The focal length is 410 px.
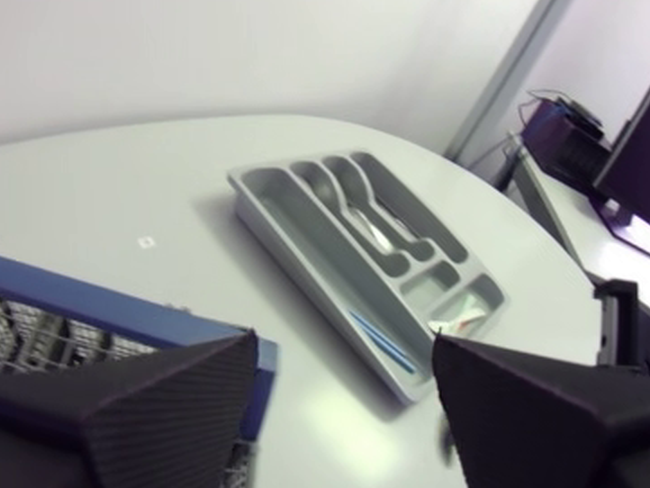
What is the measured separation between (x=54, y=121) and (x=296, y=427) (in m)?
0.558

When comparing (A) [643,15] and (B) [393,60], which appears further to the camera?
(A) [643,15]

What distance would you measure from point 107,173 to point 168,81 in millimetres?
205

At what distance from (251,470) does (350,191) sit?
492mm

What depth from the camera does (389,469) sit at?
0.356 meters

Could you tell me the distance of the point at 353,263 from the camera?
505 millimetres

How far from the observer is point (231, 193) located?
571 millimetres

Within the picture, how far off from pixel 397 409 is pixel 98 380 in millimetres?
406

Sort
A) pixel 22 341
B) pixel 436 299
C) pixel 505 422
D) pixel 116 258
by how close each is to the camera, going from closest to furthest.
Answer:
pixel 505 422, pixel 22 341, pixel 116 258, pixel 436 299

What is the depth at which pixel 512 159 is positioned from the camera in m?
1.369

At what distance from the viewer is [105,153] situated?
0.530 metres

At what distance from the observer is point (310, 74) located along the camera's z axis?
31.26 inches

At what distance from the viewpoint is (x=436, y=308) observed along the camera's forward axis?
1.622 ft

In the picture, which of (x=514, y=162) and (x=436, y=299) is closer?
(x=436, y=299)

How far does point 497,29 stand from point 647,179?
2.197 ft

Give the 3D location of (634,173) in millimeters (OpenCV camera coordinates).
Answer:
(944, -213, 973)

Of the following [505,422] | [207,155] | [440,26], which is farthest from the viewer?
[440,26]

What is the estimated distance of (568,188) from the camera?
1238 mm

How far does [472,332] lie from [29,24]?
73.2cm

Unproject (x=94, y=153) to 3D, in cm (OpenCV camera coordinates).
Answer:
(-33.9, -13.0, 52.1)

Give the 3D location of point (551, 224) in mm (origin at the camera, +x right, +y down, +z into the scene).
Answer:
(650, -55, 1043)

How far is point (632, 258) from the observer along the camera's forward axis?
104.9cm

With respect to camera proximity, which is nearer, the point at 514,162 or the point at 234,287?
the point at 234,287
